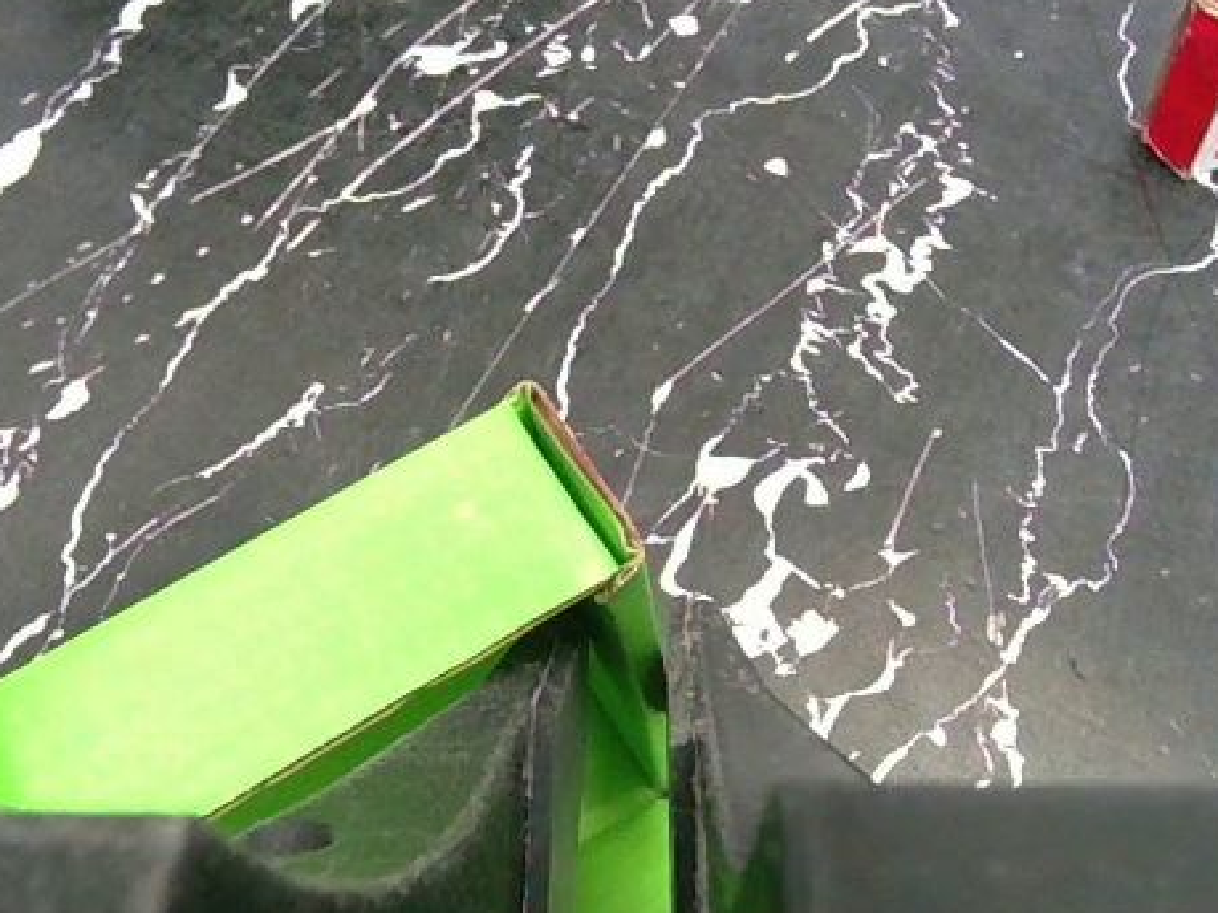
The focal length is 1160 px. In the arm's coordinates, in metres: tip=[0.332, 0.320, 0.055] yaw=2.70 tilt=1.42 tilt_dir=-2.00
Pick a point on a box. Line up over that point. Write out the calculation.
Box: pixel (330, 611)
Going straight down, the gripper lands at: (623, 625)
Error right in the picture ≈ -0.024 m
Error up in the picture ≈ -0.016 m
Picture right, in the arm's axes = (cos(yaw), sin(yaw)) = (cos(2.70), sin(2.70)) = (-0.904, 0.427)
Picture up, in the arm's axes = (-sin(yaw), cos(yaw)) = (-0.427, -0.904)
Move = error right · picture right + error up · picture up = -0.024 · (-0.904, 0.427) + (-0.016) · (-0.427, -0.904) = (0.029, 0.004) m
Goal = tip + move = (0.332, 0.320) + (0.029, 0.004) = (0.361, 0.324) m
Length of the move = √(0.029² + 0.004²) = 0.029 m
Lined up before moving (within 0.02 m)? 0.029 ≥ 0.02, so no
